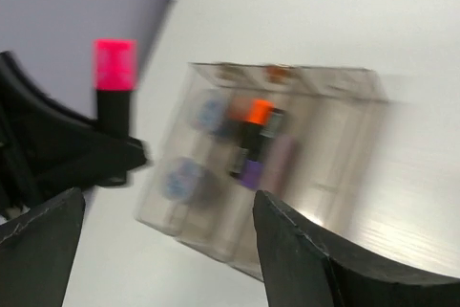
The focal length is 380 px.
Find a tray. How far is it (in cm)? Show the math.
Pixel: (345, 116)
Opposite edges: (228, 264), (292, 66)
Size in the image = sqrt((292 - 228)**2 + (264 - 66)**2) = 208 px
Real size ~ 24.1 cm
Depth = focal length * real size / size in the image = 380 * 24.1 / 208 = 44.0 cm
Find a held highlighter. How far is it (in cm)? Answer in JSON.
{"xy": [114, 82], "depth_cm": 23.6}
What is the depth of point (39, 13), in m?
0.584
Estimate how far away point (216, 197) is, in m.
0.483
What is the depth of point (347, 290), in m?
0.064
